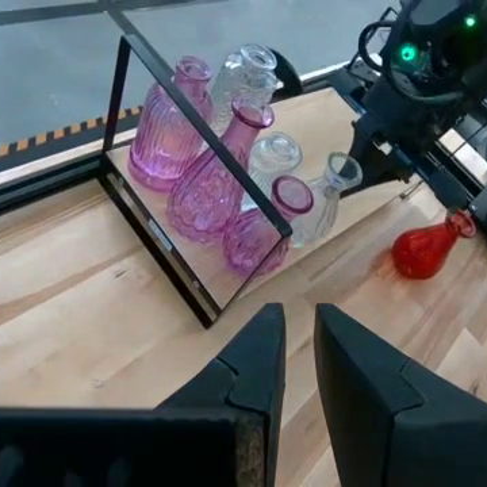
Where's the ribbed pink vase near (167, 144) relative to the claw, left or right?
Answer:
left
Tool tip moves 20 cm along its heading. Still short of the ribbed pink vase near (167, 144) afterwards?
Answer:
yes
